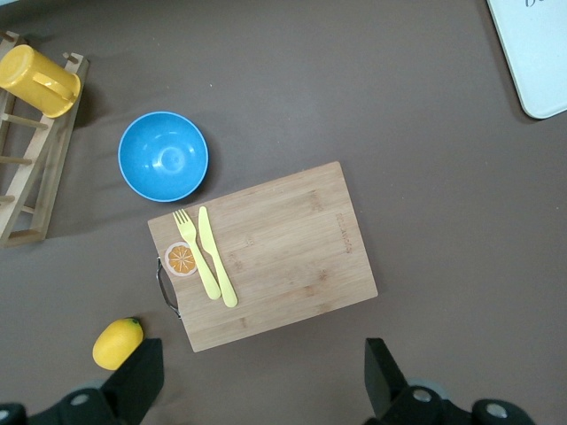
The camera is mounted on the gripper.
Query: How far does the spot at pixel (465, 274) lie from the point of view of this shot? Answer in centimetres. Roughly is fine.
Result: 59 cm.
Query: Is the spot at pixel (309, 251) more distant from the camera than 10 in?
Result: Yep.
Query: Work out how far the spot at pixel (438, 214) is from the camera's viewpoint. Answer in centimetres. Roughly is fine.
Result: 58 cm.
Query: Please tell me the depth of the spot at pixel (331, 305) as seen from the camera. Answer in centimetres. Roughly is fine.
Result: 57 cm.
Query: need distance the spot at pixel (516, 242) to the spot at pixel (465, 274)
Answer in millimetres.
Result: 103 mm.
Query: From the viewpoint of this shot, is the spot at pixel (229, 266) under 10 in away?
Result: Nope.
